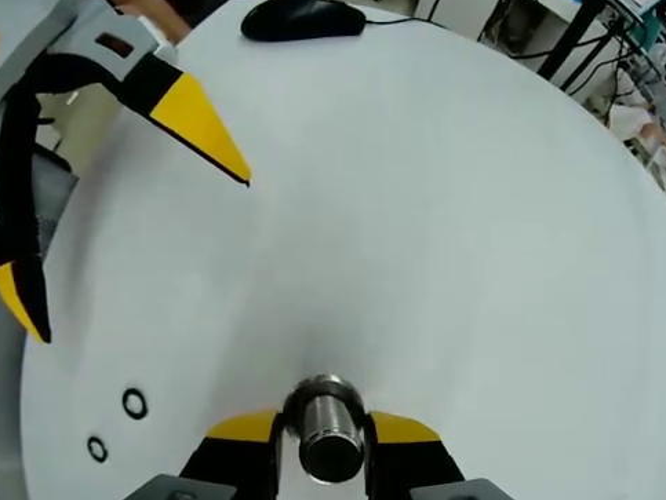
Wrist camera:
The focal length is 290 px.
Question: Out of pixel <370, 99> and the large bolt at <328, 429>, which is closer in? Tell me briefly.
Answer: Going with the large bolt at <328, 429>.

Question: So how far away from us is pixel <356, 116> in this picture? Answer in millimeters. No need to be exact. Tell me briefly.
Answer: Pixel <356, 116> sits about 181 mm away.

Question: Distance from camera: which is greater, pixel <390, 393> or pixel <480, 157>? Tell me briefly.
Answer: That would be pixel <480, 157>.

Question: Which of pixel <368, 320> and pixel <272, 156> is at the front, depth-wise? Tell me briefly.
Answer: Pixel <368, 320> is closer to the camera.

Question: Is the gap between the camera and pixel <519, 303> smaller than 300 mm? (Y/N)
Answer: Y.

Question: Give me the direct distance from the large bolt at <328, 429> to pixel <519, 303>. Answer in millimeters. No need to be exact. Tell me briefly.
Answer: Roughly 140 mm in a straight line.

